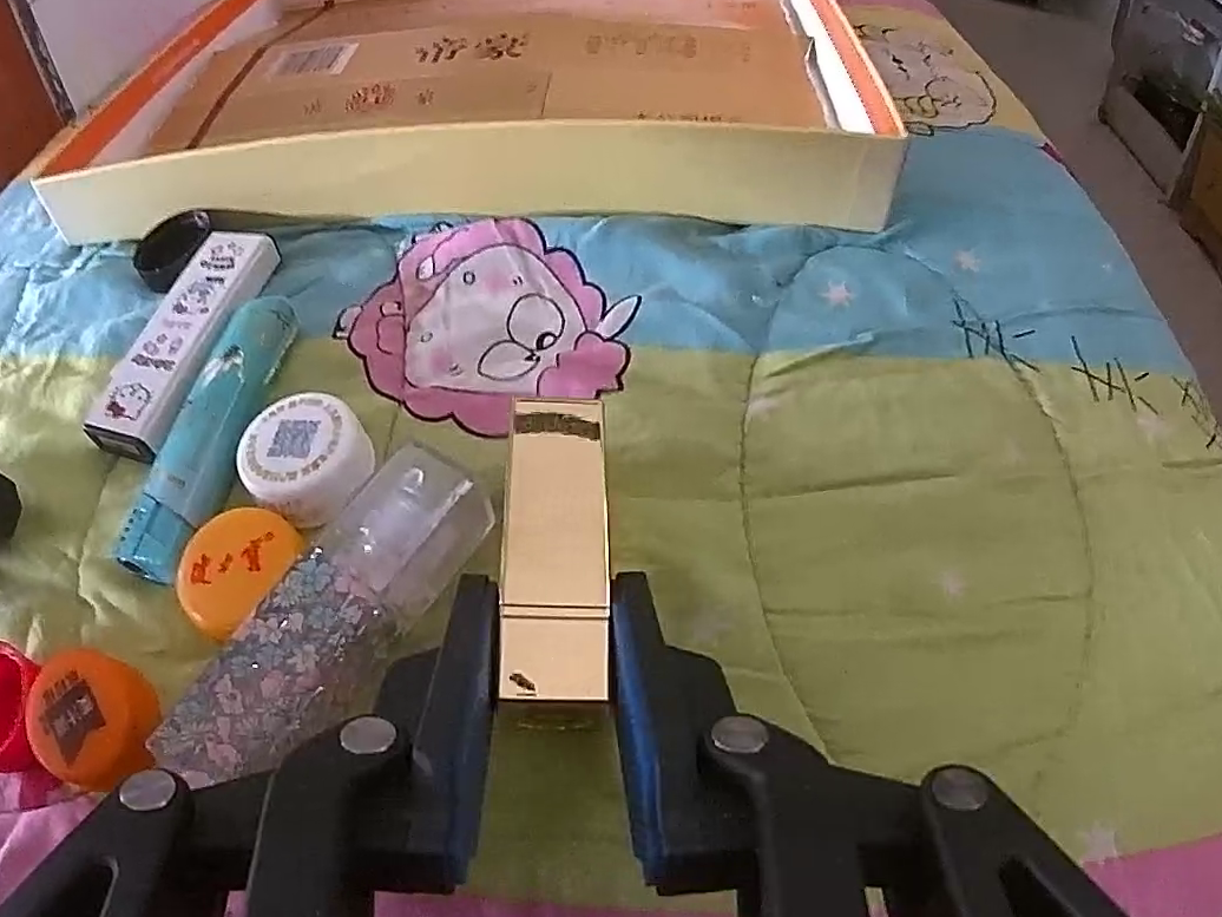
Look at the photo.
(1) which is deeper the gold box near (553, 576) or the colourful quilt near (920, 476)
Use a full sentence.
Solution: Between the colourful quilt near (920, 476) and the gold box near (553, 576), the one that lies farther from the camera is the colourful quilt.
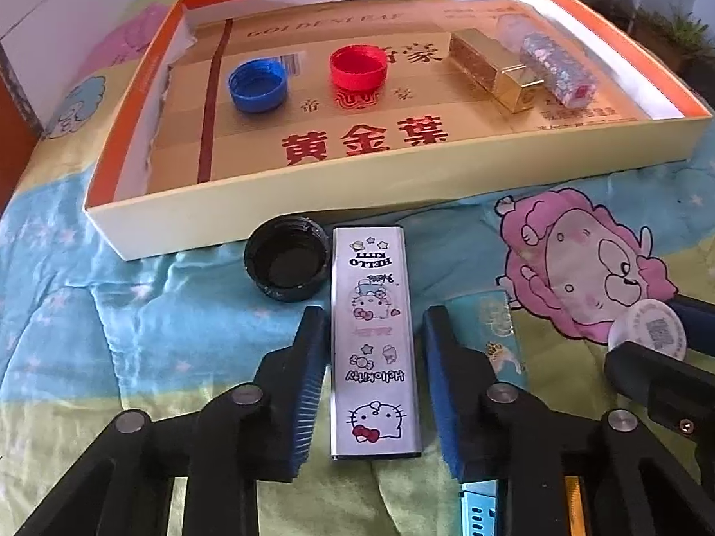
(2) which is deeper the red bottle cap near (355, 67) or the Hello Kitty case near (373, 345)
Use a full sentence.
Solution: Between the Hello Kitty case near (373, 345) and the red bottle cap near (355, 67), the one that lies farther from the camera is the red bottle cap.
